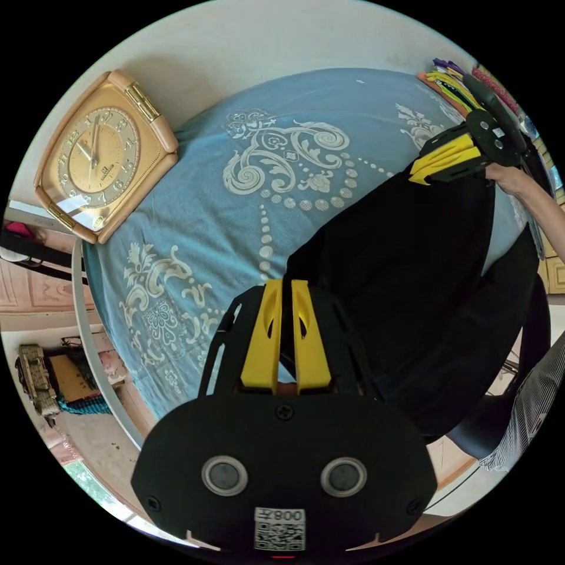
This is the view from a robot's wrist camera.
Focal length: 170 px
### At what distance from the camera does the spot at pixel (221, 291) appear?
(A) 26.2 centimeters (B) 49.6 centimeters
A

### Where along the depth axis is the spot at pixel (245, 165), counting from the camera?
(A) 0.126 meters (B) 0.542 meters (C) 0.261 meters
C

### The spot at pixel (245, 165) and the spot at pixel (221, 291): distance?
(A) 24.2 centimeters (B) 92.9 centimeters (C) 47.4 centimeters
A

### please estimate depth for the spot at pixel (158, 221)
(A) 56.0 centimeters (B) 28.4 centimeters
B

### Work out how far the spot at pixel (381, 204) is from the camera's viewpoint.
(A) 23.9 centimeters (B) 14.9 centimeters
A

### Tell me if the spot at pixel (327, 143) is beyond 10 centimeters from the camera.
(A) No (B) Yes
B

